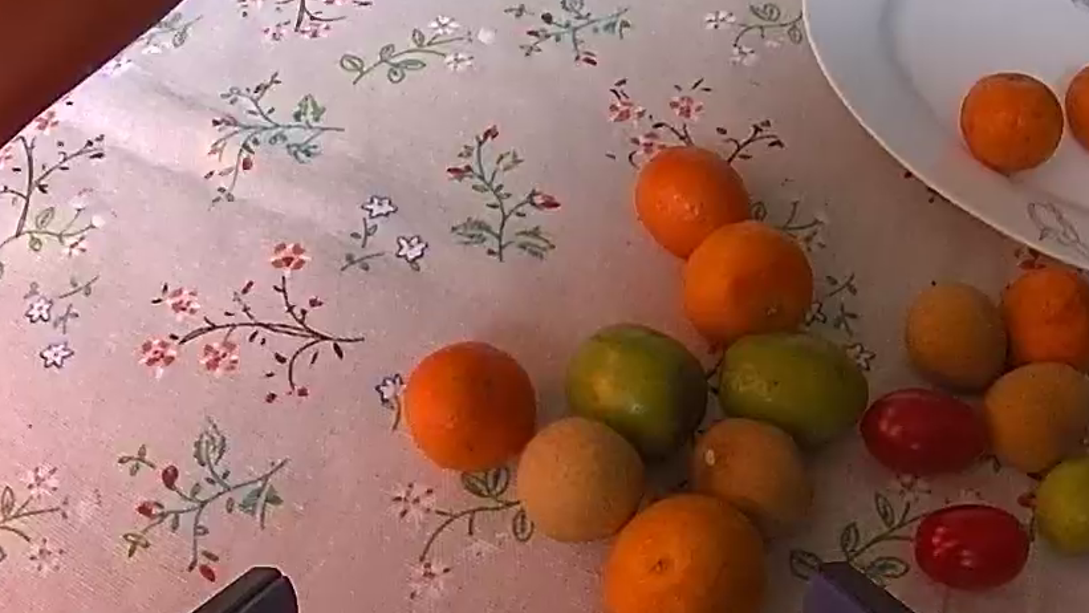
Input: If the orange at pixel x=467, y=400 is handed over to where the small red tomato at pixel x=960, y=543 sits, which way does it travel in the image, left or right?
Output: Right
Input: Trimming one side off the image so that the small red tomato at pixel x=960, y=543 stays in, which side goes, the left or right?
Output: Left
